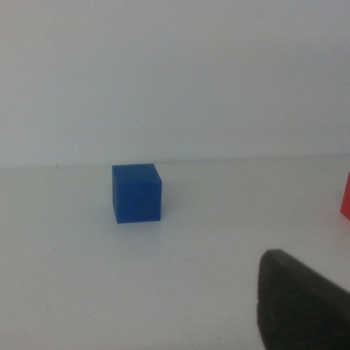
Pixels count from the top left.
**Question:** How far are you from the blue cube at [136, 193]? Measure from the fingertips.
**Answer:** 37.0cm

